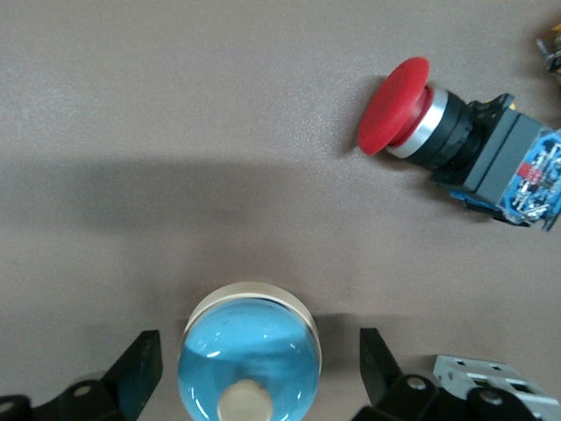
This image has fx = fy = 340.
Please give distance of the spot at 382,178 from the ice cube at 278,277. I don't see the ice cube anywhere in the frame.
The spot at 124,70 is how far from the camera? Somewhere near 5.6 in.
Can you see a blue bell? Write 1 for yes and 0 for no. 1
